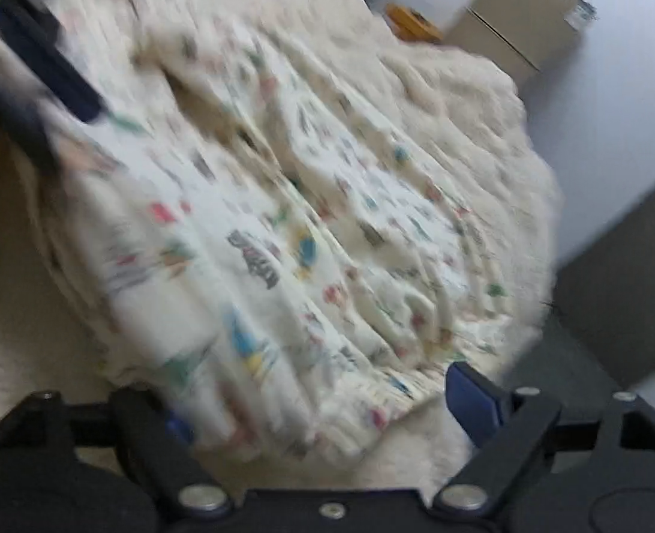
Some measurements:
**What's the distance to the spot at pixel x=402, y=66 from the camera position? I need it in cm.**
Its depth is about 63.8 cm.

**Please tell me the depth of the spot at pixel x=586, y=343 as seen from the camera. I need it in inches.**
80.0 in from the camera.

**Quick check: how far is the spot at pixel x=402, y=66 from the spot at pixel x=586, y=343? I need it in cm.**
Roughly 200.6 cm.

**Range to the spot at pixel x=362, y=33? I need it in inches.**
It's 43.5 in away.

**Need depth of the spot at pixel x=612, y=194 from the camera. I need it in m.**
Roughly 1.754 m from the viewpoint.

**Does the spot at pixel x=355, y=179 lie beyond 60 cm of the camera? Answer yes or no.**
No.

